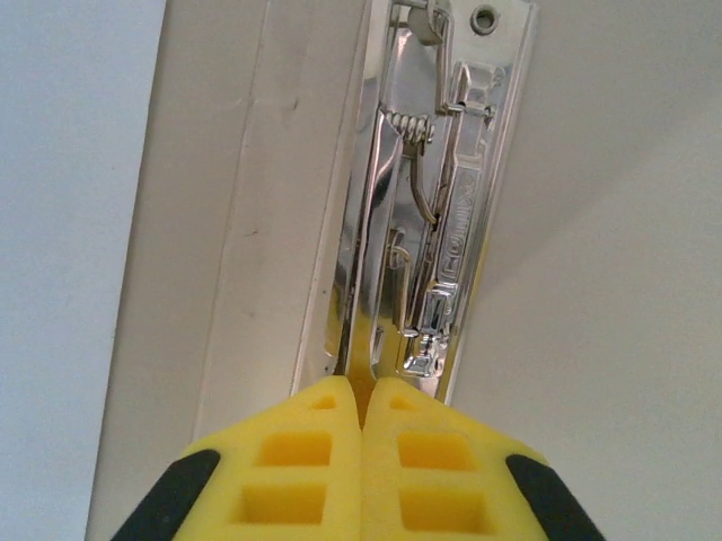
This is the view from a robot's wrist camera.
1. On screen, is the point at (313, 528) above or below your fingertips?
Below.
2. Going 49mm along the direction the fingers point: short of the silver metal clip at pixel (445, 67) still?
No.
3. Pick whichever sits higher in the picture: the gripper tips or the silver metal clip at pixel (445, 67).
The silver metal clip at pixel (445, 67).
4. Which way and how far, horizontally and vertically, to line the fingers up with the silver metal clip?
Right 15mm / up 65mm.
